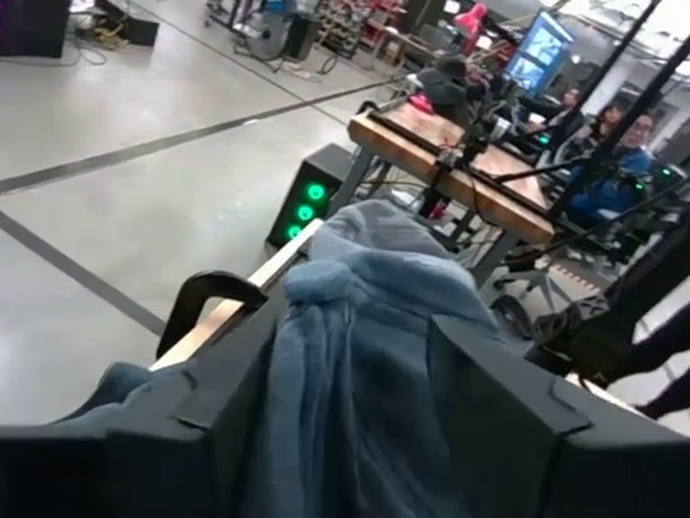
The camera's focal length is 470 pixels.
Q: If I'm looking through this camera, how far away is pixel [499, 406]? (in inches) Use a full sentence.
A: The distance from the camera to pixel [499, 406] is 2.9 inches.
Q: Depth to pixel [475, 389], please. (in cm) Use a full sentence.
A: The camera is separated from pixel [475, 389] by 8.2 centimetres.
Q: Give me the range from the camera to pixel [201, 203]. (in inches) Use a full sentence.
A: Pixel [201, 203] appears at a camera distance of 90.9 inches.
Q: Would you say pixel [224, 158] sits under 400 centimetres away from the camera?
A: Yes.
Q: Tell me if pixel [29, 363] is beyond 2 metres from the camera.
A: No.
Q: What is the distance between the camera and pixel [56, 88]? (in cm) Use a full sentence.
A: The distance between the lens and pixel [56, 88] is 255.0 centimetres.
